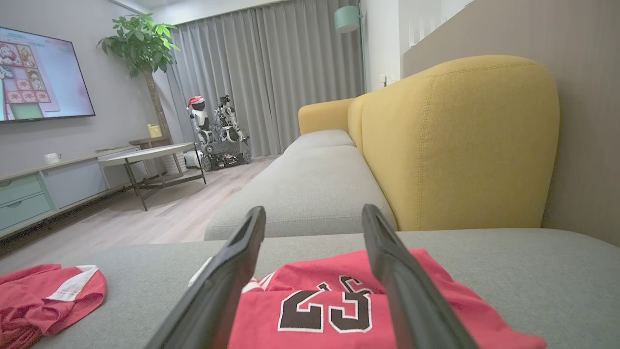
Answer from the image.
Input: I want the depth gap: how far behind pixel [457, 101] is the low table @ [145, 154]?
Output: 142.8 cm
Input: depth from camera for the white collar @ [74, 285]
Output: 36.2 cm
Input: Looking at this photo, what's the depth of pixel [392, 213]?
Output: 71.0 cm
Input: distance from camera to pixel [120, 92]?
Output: 279.8 cm
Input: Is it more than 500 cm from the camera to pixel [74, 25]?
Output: No
